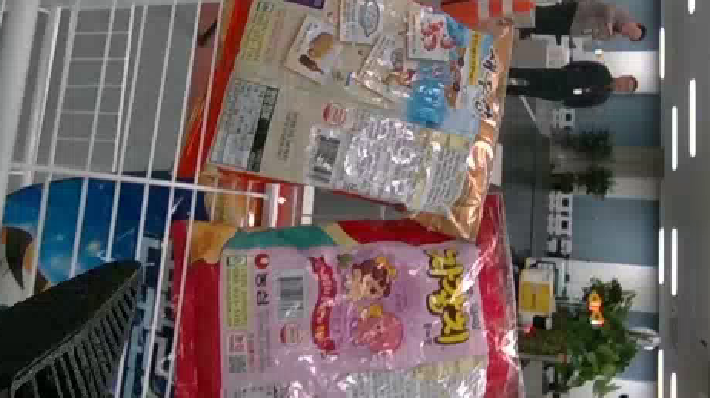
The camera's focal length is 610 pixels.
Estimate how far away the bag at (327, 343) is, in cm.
41.2
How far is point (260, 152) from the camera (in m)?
0.405
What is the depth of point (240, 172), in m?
0.406
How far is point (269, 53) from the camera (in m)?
0.408
